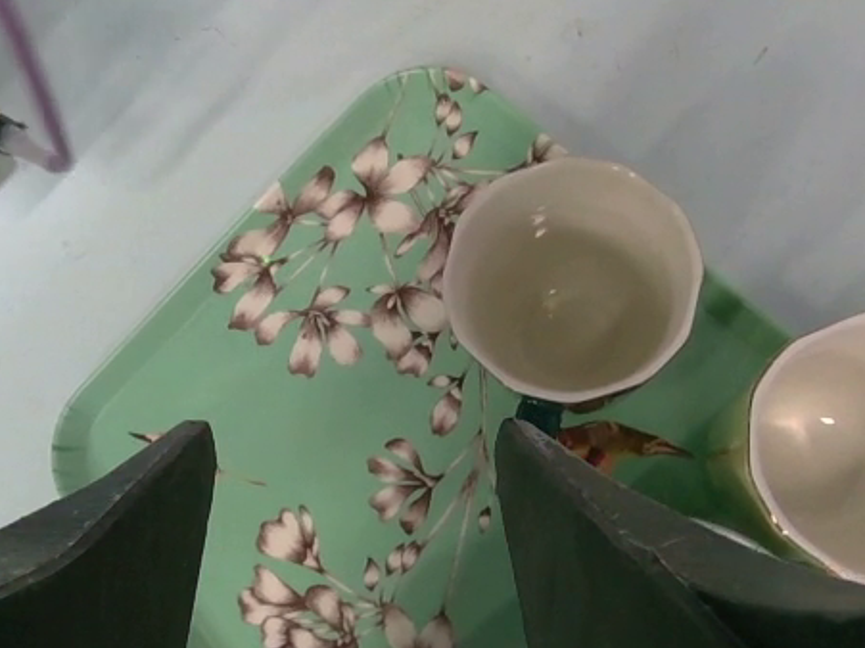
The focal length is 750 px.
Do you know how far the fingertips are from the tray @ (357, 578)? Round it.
23 cm
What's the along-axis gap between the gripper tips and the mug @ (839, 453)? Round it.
8 cm
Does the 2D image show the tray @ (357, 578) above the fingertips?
No
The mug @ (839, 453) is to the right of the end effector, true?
Yes
